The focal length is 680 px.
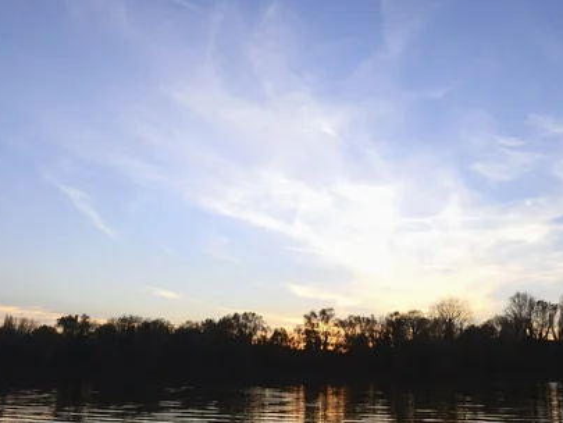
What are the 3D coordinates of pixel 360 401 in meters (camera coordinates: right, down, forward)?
(7.06, 16.89, 59.46)

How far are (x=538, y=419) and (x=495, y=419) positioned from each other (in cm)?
266

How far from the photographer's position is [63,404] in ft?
165

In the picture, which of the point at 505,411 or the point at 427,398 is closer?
the point at 505,411

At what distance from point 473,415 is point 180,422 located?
18627 millimetres

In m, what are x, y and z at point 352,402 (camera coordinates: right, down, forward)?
(6.09, 16.40, 57.37)

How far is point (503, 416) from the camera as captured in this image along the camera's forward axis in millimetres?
41730

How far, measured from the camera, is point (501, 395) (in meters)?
69.2

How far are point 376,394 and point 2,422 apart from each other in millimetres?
45824

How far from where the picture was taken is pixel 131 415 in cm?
4080

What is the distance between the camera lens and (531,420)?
38.6m

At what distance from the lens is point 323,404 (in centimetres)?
5496

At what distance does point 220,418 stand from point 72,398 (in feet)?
74.6

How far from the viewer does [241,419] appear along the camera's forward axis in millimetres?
39245

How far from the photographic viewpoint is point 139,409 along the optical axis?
4561 cm

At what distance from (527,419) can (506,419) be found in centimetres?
125

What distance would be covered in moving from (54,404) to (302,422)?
21.9m

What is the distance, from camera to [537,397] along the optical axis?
66.5 metres

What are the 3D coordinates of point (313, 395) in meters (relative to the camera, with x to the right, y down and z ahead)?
(3.33, 19.09, 69.52)

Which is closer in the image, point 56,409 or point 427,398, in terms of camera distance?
point 56,409
